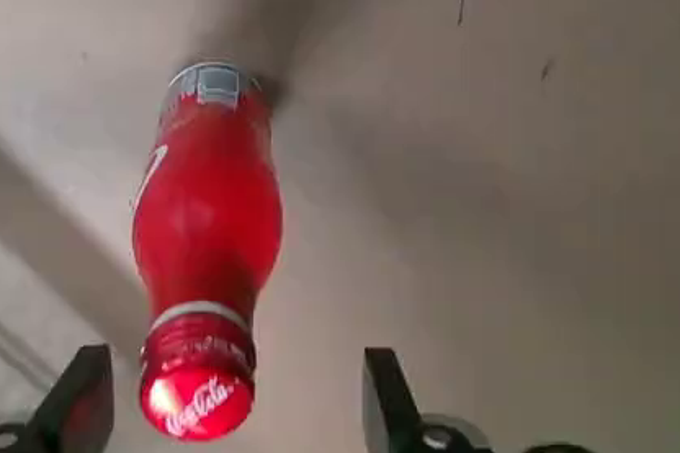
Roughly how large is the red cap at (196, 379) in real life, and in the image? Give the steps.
Actual size: about 3.0 cm
Opposite edges: (196, 313), (196, 440)
Apparent size = 440 - 313 = 127 px
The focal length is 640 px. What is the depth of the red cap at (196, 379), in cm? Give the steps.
Distance = focal length * actual size / apparent size = 640 * 3.0 / 127 = 15.1 cm
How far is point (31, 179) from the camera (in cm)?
32.6
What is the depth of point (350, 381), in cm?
40.0
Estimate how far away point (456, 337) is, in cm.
39.0
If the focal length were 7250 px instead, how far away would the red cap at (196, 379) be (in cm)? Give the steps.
Distance = focal length * actual size / apparent size = 7250 * 3.0 / 127 = 171.3 cm
